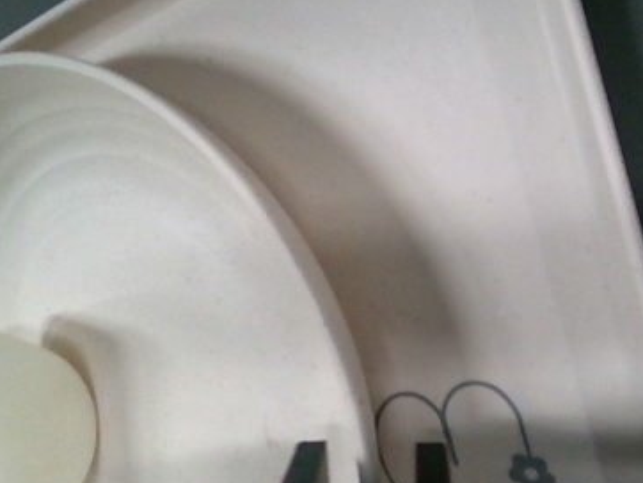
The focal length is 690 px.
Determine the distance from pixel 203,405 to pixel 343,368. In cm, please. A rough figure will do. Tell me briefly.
It comes to 5 centimetres.
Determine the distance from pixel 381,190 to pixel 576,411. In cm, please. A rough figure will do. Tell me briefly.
It comes to 7 centimetres.
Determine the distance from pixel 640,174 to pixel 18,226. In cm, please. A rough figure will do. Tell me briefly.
It comes to 18 centimetres.
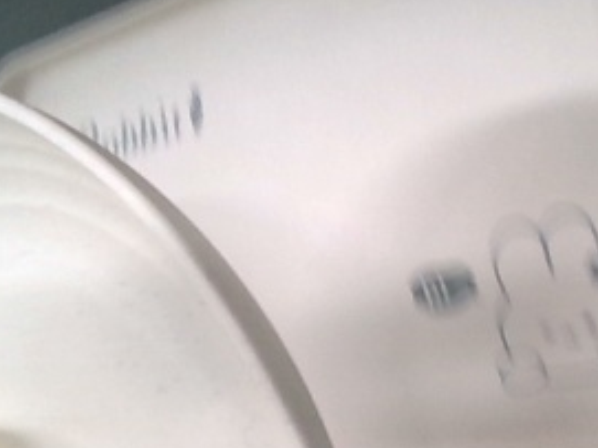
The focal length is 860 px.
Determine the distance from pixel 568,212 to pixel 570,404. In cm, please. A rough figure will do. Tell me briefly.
It comes to 7 centimetres.
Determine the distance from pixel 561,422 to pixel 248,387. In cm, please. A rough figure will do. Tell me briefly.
It comes to 19 centimetres.
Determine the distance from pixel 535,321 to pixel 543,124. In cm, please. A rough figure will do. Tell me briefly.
It comes to 7 centimetres.
